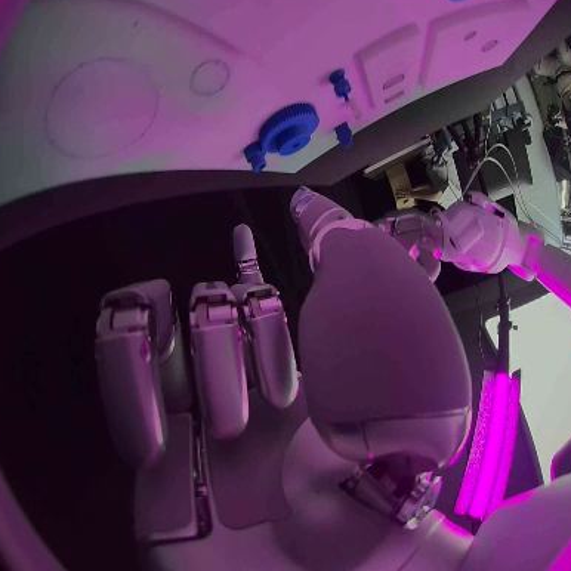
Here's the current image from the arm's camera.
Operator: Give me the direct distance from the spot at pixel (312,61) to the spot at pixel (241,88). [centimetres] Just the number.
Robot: 5.1
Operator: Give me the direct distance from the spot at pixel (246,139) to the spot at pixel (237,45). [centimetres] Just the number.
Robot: 10.1
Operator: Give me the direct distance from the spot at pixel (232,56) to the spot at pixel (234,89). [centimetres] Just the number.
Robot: 2.5
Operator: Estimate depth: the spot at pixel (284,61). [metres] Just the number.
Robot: 0.094
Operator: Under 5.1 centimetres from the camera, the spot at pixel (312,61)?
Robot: no
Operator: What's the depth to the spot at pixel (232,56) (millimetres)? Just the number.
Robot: 78
